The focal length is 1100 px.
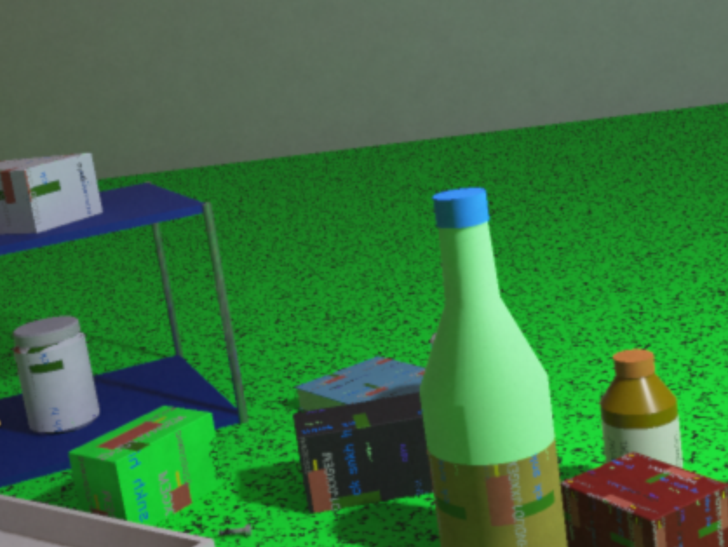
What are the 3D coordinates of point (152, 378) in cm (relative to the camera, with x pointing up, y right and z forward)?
(-13.3, -26.6, 137.7)

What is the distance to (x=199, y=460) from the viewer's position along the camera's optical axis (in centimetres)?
101.5

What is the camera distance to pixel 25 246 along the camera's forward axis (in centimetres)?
108.4

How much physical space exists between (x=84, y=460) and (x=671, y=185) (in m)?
1.524

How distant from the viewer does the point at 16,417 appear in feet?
4.267

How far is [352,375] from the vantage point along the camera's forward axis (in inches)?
48.33

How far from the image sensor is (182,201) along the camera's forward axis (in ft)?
3.924

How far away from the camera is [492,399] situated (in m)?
0.629

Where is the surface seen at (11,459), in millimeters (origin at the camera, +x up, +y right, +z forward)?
(-199, -377, 1162)

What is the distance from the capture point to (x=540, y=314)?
4.759 feet

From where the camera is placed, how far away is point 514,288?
1597mm

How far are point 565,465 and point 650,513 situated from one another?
28.3 centimetres

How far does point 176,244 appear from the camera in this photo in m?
2.341

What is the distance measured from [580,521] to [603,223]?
4.060ft

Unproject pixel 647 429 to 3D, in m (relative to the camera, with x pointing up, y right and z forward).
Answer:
(-0.118, 0.214, 0.855)
